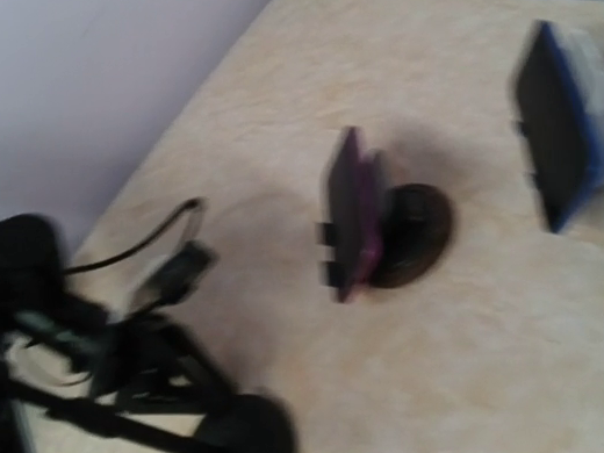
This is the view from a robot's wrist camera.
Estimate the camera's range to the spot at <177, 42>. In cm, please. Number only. 88
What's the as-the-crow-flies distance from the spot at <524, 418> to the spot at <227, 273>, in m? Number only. 0.34
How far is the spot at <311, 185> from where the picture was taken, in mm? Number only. 577
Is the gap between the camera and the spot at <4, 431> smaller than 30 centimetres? No.
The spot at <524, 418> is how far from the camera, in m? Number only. 0.33
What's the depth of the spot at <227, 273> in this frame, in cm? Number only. 59
